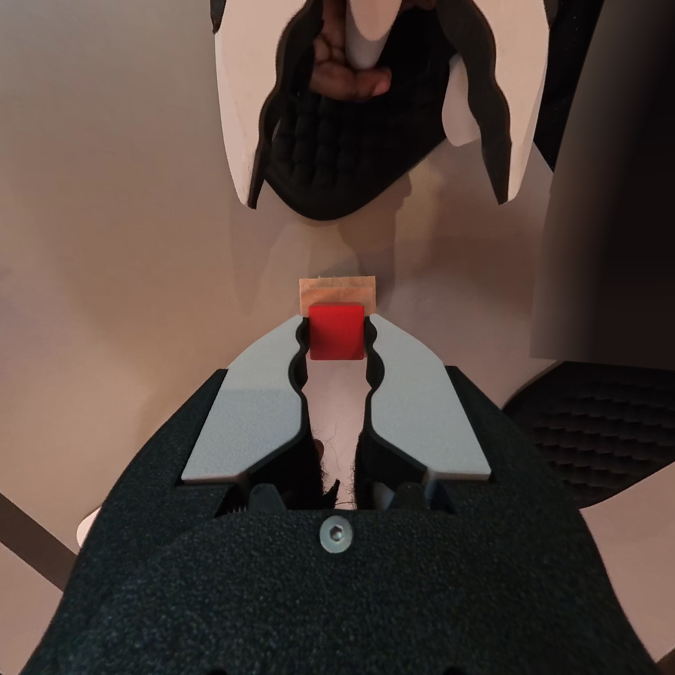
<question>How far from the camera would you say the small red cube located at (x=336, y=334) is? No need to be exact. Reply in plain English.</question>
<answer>From the look of it, the small red cube located at (x=336, y=334) is 129 millimetres from the camera.</answer>
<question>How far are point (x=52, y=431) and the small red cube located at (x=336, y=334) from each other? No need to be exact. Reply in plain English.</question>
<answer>The distance of point (x=52, y=431) from the small red cube located at (x=336, y=334) is about 312 millimetres.</answer>
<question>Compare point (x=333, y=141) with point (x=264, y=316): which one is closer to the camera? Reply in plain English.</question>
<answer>The nearer to the camera, of point (x=333, y=141) and point (x=264, y=316), is point (x=333, y=141).</answer>
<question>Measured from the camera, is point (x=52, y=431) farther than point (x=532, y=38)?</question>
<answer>yep</answer>
